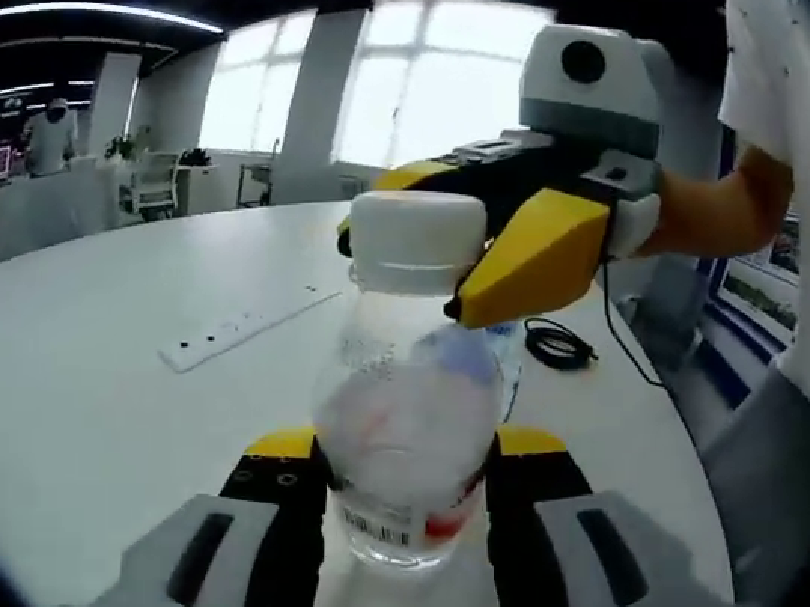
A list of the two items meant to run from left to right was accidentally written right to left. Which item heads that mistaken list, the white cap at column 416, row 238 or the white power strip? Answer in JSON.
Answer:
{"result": "the white cap"}
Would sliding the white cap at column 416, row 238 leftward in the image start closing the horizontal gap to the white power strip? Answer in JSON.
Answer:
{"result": "yes"}
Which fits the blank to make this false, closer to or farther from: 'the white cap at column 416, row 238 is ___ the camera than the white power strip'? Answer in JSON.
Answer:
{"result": "farther from"}
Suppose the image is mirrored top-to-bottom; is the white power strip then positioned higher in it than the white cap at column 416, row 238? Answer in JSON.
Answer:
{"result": "yes"}
